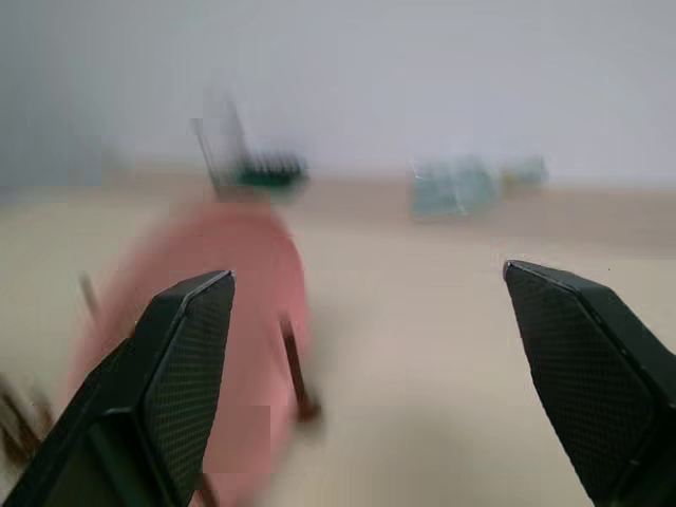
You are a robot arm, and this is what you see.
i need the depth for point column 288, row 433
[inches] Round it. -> Approximately 12 in.
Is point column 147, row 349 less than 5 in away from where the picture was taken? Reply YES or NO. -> YES
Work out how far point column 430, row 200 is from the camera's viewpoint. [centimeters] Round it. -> It's 61 cm away.
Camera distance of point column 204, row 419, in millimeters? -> Around 79 mm.
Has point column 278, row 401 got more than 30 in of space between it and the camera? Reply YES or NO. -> NO
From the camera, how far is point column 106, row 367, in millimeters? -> 62 mm from the camera.
